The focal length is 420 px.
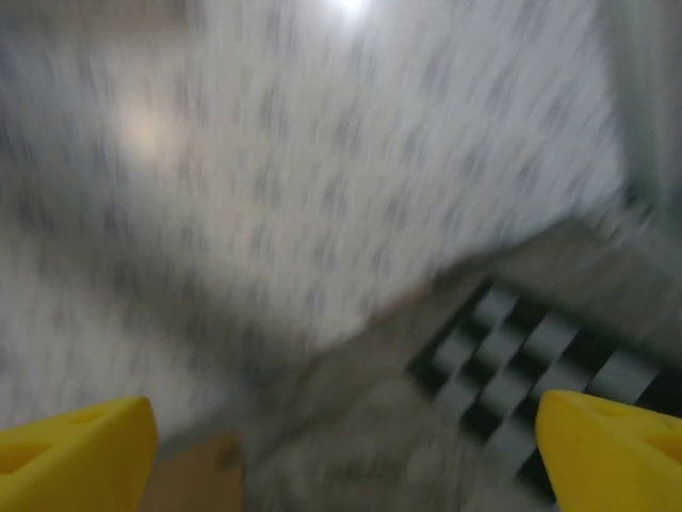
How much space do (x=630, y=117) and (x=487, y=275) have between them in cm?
26.6

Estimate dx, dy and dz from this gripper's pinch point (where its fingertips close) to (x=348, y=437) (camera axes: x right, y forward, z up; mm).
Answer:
(8, 468, -210)

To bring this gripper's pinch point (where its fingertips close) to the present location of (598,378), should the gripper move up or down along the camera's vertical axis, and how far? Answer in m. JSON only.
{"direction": "down", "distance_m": 0.086}

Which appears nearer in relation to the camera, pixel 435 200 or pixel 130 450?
pixel 130 450

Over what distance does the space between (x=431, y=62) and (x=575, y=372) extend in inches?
14.18

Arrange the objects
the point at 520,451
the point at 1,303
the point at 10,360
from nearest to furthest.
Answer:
the point at 520,451, the point at 1,303, the point at 10,360

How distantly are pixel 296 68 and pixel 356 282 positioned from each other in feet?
1.01

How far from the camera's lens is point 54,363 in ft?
1.99

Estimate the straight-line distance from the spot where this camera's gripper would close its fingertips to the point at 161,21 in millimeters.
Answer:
418

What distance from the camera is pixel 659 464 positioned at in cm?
6.4

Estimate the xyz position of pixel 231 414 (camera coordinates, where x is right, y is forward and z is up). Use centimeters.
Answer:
(-18.8, 70.4, -26.8)

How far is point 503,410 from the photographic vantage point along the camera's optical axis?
440 millimetres

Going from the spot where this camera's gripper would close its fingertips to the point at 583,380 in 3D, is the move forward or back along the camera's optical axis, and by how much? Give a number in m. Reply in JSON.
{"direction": "forward", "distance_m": 0.324}

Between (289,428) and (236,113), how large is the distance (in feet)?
1.48

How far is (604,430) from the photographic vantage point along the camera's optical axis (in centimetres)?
7.5

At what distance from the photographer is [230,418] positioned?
27.50 inches

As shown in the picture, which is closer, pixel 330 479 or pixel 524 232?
pixel 330 479

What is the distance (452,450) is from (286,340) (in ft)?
0.99

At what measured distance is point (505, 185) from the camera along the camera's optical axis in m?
0.56

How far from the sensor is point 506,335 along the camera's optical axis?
1.609ft

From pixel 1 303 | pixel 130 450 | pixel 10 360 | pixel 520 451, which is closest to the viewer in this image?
pixel 130 450

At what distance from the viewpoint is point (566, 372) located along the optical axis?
43.1 cm

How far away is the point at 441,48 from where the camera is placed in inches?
17.30

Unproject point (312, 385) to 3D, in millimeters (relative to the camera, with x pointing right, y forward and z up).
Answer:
(-47, 652, -202)

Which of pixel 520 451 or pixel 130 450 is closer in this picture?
pixel 130 450

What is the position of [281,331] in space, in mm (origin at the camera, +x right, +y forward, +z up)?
(-95, 653, -117)

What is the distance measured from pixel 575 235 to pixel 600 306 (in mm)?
122
